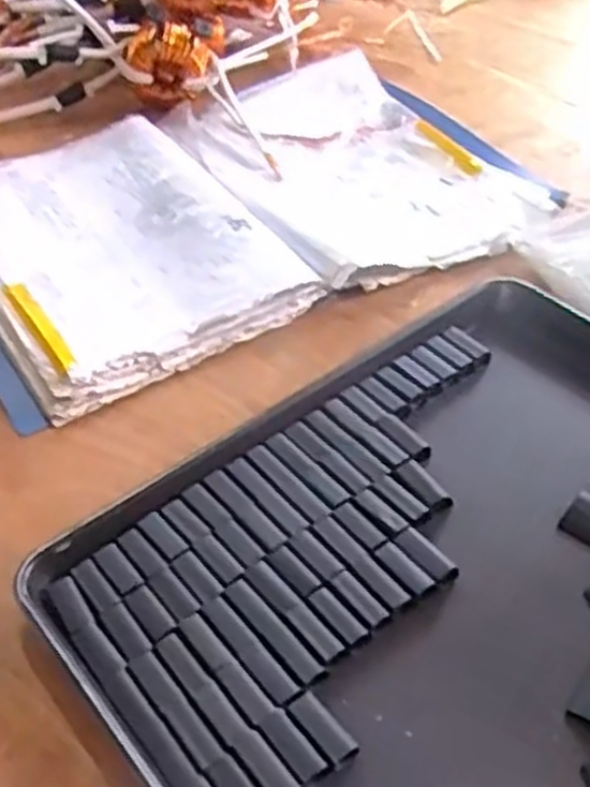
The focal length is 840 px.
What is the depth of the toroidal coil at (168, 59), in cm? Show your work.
Endpoints: (123, 53), (212, 53)
True size ≈ 8.6 cm
Apparent size = 212 - 123 = 89 px
Depth = focal length × true size / apparent size = 840 × 8.6 / 89 = 81.2 cm
